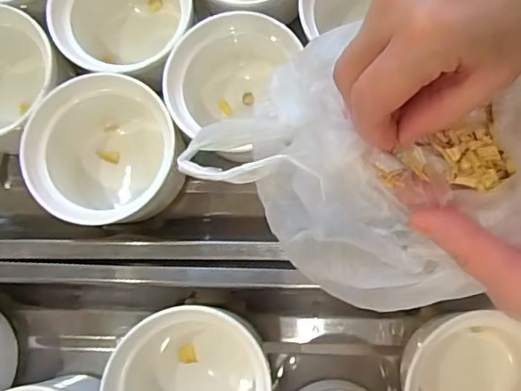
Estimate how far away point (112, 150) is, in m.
0.346
